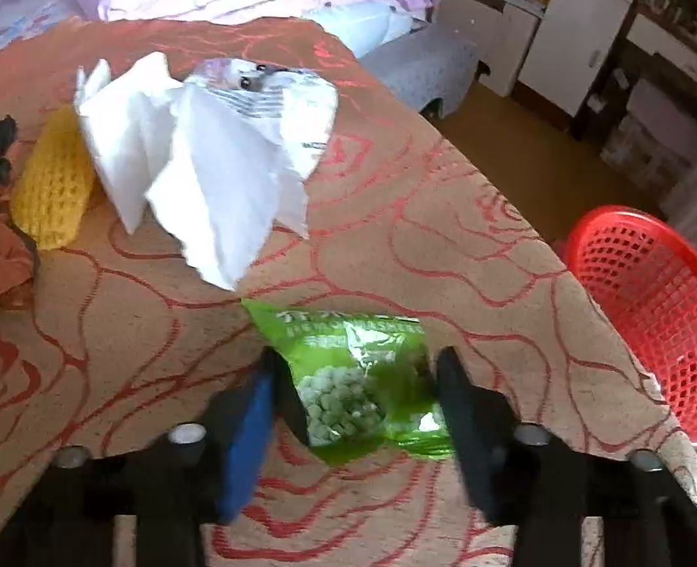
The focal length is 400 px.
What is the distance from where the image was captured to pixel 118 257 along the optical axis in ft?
0.464

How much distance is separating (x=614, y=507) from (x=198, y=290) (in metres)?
0.141

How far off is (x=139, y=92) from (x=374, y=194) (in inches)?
4.31

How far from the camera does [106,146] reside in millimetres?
112

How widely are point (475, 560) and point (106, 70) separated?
21.9cm

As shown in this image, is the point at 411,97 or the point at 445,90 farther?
the point at 445,90

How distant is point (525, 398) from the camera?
13.5cm

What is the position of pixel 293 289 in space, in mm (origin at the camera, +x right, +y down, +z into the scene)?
(-20, 2, 147)

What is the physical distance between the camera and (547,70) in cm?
125.6

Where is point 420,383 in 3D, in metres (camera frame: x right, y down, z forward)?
(0.021, 0.029, 0.115)

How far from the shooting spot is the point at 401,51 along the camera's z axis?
93.9 cm

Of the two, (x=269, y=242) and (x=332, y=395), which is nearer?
(x=332, y=395)

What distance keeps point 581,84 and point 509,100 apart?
1.063 feet

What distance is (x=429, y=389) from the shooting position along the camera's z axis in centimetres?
11.6

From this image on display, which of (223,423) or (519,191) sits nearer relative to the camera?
(223,423)

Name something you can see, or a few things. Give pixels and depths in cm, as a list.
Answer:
- green packet [367,381]: 11.0 cm

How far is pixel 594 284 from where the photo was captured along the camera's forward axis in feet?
1.139

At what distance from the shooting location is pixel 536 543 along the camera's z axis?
5.0 cm
